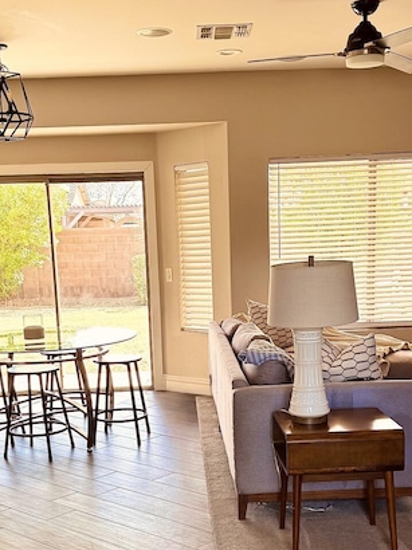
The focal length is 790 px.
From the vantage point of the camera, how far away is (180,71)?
7.17 metres

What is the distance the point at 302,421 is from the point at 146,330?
172 inches

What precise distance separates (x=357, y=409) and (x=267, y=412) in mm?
463

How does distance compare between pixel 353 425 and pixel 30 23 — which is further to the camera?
pixel 30 23

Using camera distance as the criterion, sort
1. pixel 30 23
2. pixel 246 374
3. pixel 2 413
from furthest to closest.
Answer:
pixel 2 413, pixel 30 23, pixel 246 374

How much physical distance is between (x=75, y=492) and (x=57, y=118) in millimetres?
3637

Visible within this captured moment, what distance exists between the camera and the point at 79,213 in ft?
25.6

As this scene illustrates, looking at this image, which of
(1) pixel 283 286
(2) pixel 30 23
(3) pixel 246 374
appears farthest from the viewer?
(2) pixel 30 23

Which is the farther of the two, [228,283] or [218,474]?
[228,283]

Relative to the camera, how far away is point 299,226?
7.41 meters

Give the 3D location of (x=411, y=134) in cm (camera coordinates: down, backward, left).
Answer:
(-124, -739, -185)

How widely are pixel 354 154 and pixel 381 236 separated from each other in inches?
31.2

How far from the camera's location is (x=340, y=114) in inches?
289

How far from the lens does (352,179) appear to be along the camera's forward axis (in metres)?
7.44

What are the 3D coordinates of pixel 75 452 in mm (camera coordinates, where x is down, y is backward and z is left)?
(1340, -5842, 984)

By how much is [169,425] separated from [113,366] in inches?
77.1

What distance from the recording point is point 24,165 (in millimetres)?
7660

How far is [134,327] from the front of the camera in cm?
799

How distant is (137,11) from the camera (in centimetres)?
509

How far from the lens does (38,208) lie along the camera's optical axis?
777 centimetres

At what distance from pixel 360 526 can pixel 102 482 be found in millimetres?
1800

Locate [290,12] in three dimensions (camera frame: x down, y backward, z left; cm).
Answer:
(-164, -528, -53)

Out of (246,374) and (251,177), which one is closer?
(246,374)
